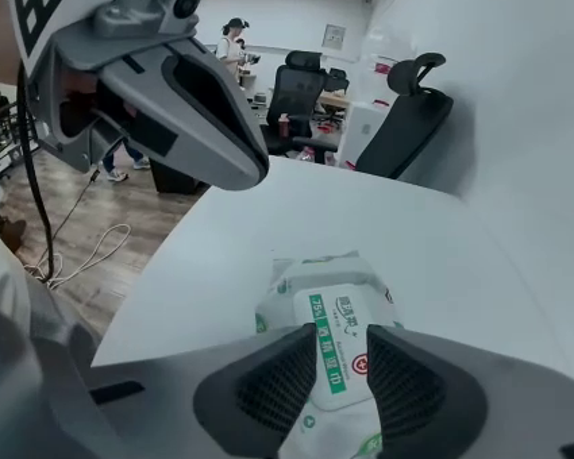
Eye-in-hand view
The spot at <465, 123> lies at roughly 43.1 centimeters from the camera.
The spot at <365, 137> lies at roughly 119.5 centimeters from the camera.
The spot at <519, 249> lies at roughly 23.3 centimeters from the camera.
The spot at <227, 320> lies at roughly 19.1 centimeters from the camera.
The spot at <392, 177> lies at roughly 59.3 centimeters from the camera.
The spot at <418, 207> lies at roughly 37.6 centimeters from the camera.
